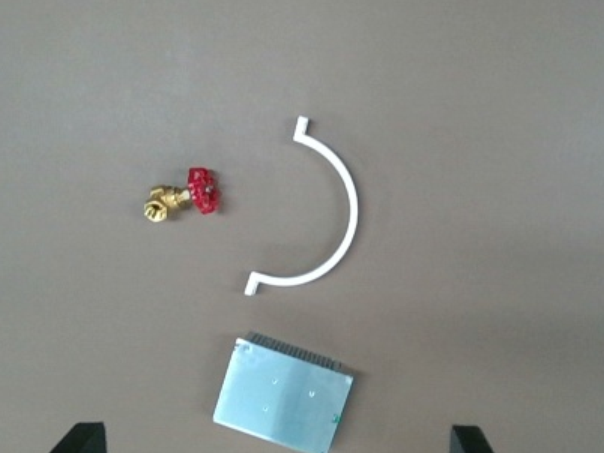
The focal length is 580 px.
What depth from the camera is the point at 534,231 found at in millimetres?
610

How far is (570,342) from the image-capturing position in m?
0.617

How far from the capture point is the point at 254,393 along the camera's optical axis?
62.3cm

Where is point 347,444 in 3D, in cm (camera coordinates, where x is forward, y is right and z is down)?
(65.6, 5.2, 24.9)

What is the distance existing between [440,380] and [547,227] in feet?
0.663

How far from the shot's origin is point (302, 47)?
617mm

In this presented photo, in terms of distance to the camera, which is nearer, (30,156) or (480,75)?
(480,75)

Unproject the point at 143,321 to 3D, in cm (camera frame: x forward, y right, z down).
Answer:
(66.7, -18.1, 10.9)

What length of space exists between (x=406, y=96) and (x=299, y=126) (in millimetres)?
116

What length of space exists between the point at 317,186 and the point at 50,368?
38.1 centimetres

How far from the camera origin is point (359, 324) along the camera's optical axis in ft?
2.103

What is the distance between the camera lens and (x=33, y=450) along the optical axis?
0.699 metres

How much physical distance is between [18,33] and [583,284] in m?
0.672

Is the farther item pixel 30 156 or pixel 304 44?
pixel 30 156

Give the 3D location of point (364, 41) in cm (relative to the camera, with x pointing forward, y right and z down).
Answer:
(61.0, 6.5, -19.4)

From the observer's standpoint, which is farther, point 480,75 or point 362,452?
point 362,452

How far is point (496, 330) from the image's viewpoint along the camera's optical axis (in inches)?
24.60

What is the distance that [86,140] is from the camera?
2.141 feet

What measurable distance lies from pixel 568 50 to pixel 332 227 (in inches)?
11.93

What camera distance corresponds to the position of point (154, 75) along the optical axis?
637mm

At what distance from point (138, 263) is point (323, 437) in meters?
0.281
